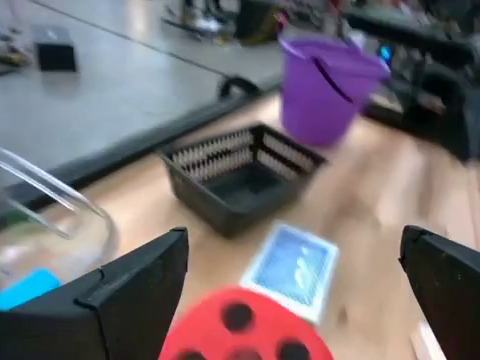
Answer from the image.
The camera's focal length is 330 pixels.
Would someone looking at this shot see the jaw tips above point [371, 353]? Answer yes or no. yes
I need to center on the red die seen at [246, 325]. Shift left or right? left
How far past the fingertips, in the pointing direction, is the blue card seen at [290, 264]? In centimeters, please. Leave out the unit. 14.3
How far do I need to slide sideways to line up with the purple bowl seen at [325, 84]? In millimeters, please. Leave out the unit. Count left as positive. -65
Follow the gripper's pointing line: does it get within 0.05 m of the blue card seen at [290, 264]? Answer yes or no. no
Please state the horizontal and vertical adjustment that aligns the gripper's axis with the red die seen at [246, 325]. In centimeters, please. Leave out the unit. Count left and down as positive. (2.1, 6.4)
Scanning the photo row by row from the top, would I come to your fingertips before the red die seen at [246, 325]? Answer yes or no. yes
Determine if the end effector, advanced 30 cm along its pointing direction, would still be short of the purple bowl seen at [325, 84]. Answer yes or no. yes
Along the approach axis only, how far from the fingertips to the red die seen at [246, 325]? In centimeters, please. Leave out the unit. 2.8
